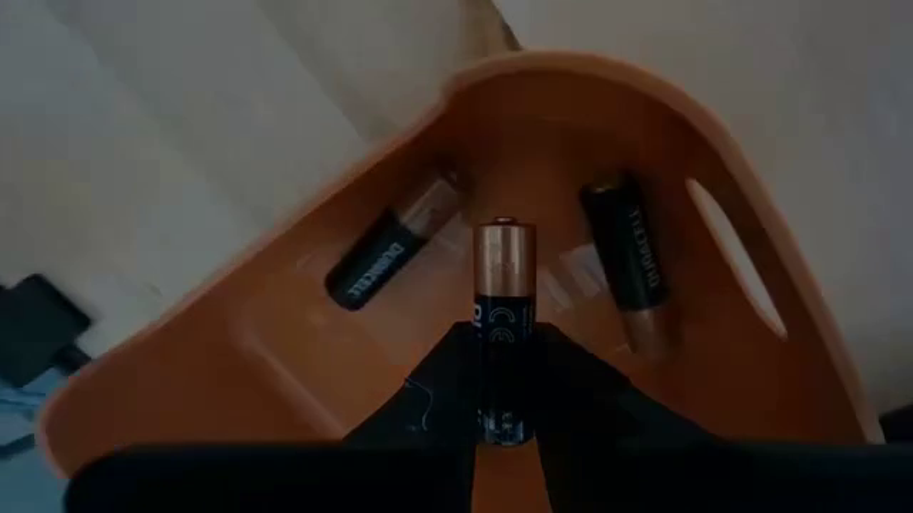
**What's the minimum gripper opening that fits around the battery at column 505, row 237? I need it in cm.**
Just about 1.2 centimetres.

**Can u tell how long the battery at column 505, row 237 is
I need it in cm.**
I make the battery at column 505, row 237 about 4.6 centimetres.

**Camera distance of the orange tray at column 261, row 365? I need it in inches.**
That's 5.9 inches.

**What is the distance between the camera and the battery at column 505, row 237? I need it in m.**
That's 0.096 metres.

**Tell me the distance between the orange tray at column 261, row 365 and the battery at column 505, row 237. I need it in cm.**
Just about 10.0 centimetres.

